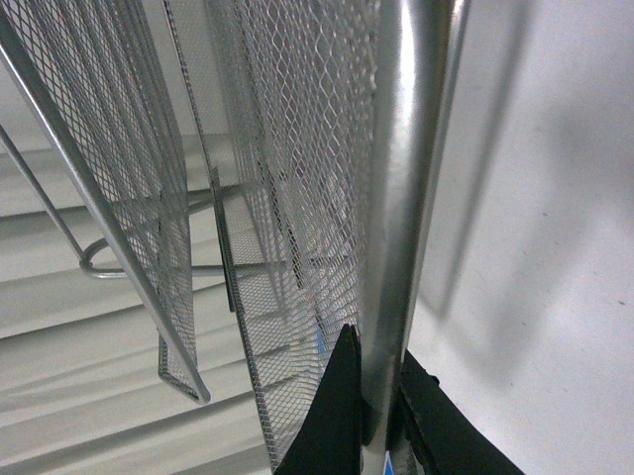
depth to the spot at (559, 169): 4.9 inches
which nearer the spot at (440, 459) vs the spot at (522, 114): the spot at (440, 459)
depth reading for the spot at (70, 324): 21.5 inches
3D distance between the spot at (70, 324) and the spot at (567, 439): 23.3 inches
